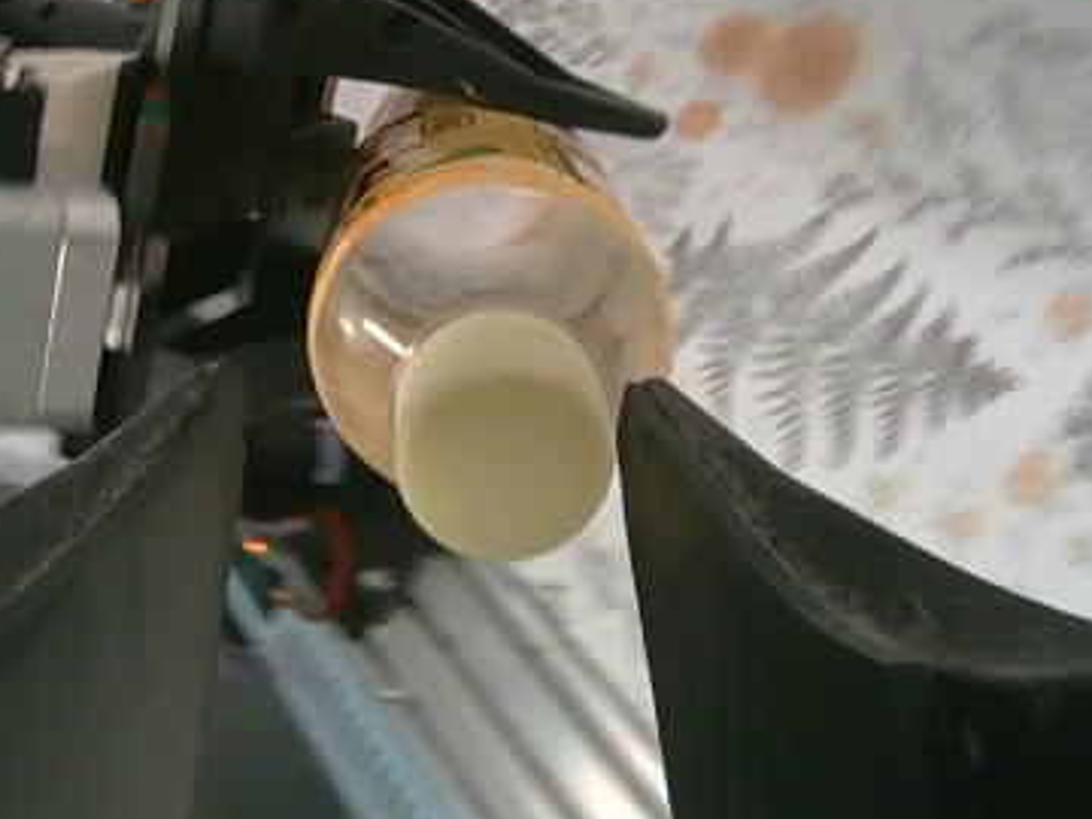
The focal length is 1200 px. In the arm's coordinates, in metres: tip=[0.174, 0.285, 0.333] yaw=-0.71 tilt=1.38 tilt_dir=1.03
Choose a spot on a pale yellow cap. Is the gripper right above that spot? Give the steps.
Pale yellow cap: at (505, 426)
Spot straight below the gripper: (460, 405)
Error right in the image ~ 0.003 m
Error up in the image ~ -0.002 m
Image right, in the arm's axes = (cos(yaw), sin(yaw)) = (cos(-0.71), sin(-0.71)) = (0.758, -0.652)
Image up, in the arm's axes = (-sin(yaw), cos(yaw)) = (0.652, 0.758)
Move = error right * image right + error up * image up = 0.003 * (0.758, -0.652) + (-0.002) * (0.652, 0.758) = (0.001, -0.003) m
Target = tip + move = (0.174, 0.285) + (0.001, -0.003) = (0.175, 0.282) m
Length of the move = sqrt(0.001**2 + (-0.003)**2) = 0.003 m
Lined up (within 0.02 m)? 0.003 < 0.02, so yes
